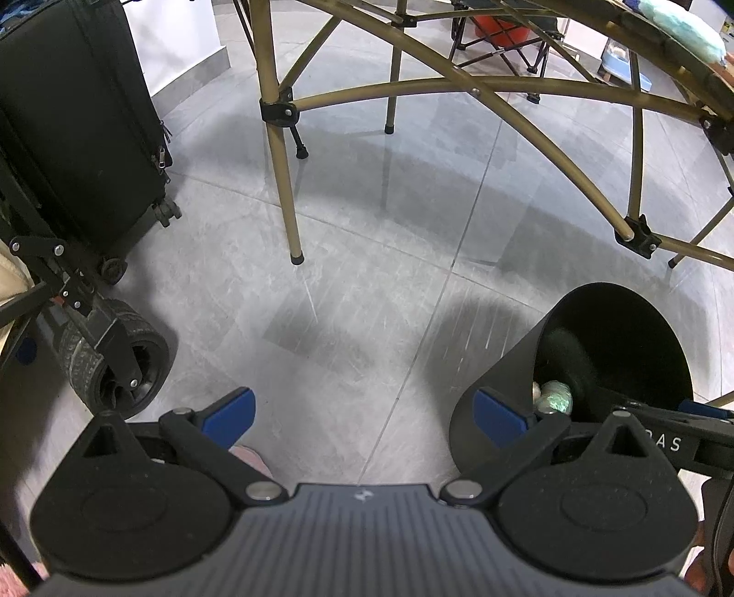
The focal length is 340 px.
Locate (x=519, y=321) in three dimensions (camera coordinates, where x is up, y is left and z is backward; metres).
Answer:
(-0.023, -0.264, -0.550)

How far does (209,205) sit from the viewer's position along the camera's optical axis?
643 mm

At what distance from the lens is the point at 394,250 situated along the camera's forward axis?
0.601 metres

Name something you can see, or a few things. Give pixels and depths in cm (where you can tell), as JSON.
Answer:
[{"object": "cart wheel", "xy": [119, 362], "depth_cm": 35.8}, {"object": "bin", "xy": [615, 331], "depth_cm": 31.1}, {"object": "wrapper", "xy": [555, 394], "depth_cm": 40.2}, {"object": "black suitcase", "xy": [77, 115]}]

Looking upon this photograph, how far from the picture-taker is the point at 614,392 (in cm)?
33.6

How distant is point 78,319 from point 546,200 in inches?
34.97

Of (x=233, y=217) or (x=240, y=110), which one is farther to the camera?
(x=240, y=110)

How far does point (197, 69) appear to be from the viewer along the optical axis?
0.823m

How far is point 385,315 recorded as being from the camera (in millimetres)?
547

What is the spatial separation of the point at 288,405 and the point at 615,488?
0.476 metres

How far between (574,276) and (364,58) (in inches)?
38.38

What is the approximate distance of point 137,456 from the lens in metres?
0.060

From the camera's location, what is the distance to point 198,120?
0.793 metres

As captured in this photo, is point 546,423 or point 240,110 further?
point 240,110

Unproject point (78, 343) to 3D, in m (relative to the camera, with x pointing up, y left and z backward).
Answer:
(-0.046, 0.378, -0.331)

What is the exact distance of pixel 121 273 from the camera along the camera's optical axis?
559mm

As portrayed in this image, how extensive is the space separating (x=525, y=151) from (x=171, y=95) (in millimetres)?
1061

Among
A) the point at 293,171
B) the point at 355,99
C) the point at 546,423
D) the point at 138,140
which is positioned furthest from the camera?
the point at 293,171
